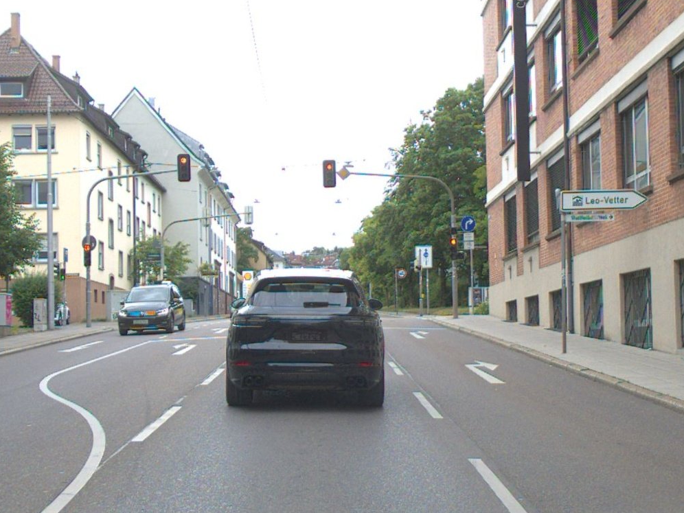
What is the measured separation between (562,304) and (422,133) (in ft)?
128

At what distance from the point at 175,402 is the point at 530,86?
25219mm

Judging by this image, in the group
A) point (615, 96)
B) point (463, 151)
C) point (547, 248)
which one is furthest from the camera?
point (463, 151)

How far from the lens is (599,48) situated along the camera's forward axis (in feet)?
86.7

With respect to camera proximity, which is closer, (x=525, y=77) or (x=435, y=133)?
(x=525, y=77)

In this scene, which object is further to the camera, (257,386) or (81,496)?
(257,386)

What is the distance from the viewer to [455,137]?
66.9 meters

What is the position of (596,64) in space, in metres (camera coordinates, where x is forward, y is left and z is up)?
(26.87, -6.14, 4.42)

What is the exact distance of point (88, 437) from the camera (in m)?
11.0

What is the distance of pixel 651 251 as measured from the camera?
22478 millimetres

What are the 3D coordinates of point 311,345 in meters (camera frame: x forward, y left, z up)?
(12.86, 0.35, -0.98)

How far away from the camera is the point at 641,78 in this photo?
23030 millimetres

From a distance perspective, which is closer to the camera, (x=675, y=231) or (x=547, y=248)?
(x=675, y=231)

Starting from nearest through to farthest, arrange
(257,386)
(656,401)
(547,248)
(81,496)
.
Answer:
(81,496)
(257,386)
(656,401)
(547,248)

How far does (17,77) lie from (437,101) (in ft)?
81.3

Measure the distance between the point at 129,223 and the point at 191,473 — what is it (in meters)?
68.9

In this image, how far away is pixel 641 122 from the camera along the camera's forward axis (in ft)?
84.3

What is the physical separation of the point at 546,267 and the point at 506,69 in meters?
9.14

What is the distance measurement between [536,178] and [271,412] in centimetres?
2338

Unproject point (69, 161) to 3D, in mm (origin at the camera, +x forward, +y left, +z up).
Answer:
(61910, 15141, 5011)

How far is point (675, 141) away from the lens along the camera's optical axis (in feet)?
69.3

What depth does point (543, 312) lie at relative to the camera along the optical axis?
111 ft

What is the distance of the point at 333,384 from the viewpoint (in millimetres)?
12997
